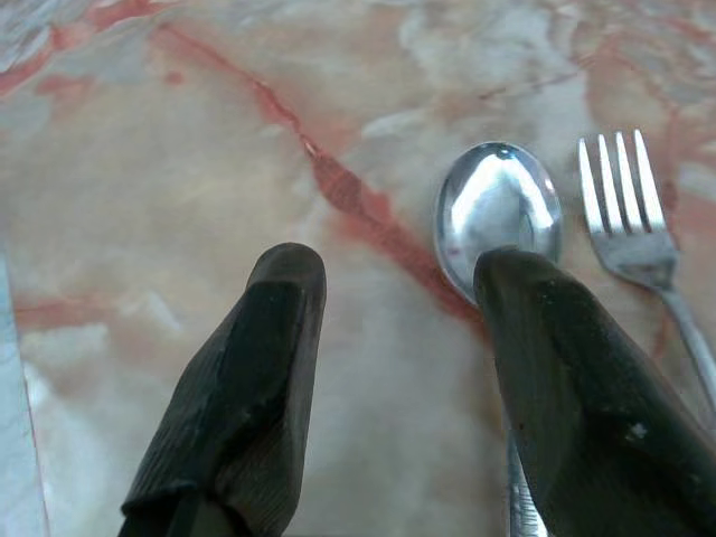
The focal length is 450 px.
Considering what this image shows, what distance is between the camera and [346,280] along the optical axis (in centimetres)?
15.8

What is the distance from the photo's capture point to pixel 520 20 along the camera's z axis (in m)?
0.21

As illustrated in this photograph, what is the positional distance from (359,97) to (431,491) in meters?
0.16

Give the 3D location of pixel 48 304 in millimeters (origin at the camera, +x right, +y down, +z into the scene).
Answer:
(-126, 16, 179)

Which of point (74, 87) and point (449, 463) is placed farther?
point (74, 87)

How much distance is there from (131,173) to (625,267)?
0.680 feet

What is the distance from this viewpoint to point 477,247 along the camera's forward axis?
147 mm

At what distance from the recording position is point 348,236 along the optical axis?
16.7 centimetres

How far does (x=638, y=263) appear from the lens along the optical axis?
0.14 metres

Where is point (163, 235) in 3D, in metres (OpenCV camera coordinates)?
(-0.082, -0.012, 0.184)

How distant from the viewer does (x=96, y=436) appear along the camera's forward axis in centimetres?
14.5

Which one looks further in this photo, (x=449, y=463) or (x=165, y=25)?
(x=165, y=25)

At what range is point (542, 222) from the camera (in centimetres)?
15.0

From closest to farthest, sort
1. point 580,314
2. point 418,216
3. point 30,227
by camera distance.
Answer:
point 580,314 → point 418,216 → point 30,227

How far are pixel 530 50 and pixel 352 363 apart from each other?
0.529ft

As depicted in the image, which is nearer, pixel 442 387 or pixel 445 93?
pixel 442 387

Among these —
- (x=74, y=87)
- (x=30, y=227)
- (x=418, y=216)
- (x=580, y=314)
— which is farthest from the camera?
(x=74, y=87)

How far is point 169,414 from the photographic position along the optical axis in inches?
2.41

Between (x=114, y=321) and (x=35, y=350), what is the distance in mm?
33

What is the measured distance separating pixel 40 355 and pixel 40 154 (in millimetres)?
124

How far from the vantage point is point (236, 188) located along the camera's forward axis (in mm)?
190

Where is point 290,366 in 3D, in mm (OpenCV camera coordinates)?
(-10, 14, 61)

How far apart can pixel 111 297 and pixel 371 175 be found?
0.11 metres
